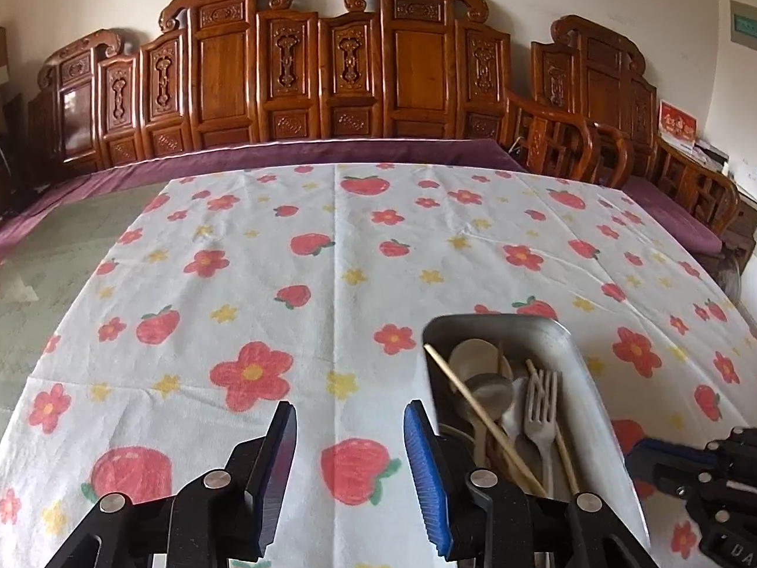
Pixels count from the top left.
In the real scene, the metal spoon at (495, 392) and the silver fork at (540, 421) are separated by 1.8 inches, point to point.
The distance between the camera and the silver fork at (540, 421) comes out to 9.3 inches.
